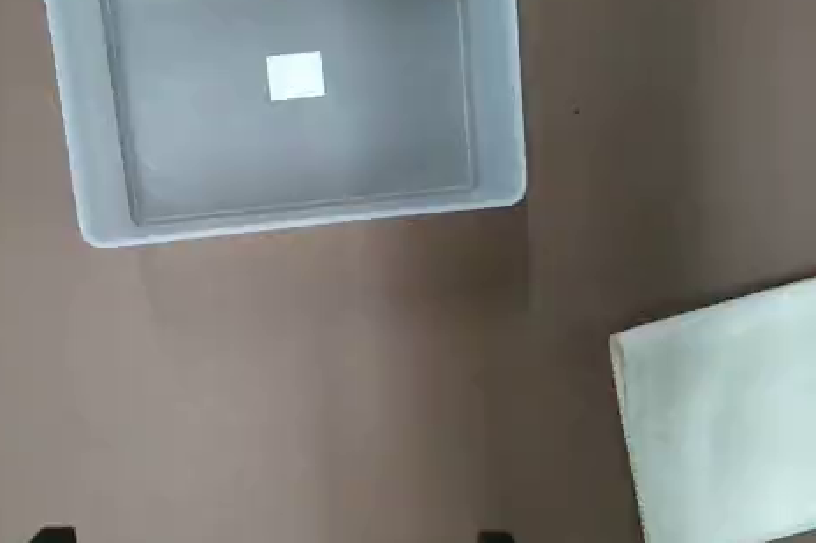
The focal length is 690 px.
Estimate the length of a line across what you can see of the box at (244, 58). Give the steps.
Physical size ≈ 32.7 cm
Edges: (56, 69), (516, 44)
Size in pixels = √((516 - 56)² + (69 - 44)²) = 461 px
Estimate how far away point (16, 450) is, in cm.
62.1
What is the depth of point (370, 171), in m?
0.59
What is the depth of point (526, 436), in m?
0.62
